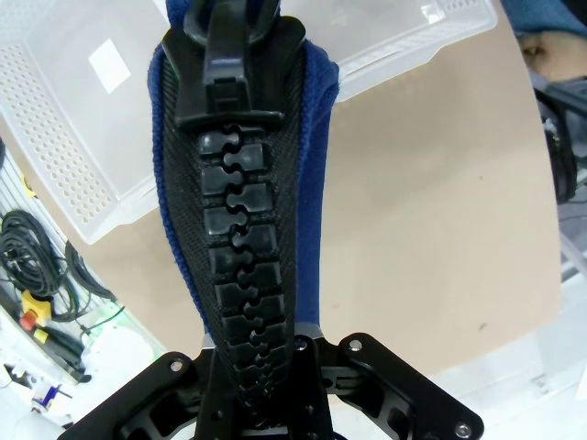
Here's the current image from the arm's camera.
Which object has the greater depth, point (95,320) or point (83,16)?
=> Point (95,320)
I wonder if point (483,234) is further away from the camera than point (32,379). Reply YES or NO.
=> NO
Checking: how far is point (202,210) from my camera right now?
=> Approx. 6.5 centimeters
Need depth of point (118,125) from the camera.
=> Approx. 28.9 centimeters
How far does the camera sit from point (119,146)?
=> Approx. 29.9 centimeters
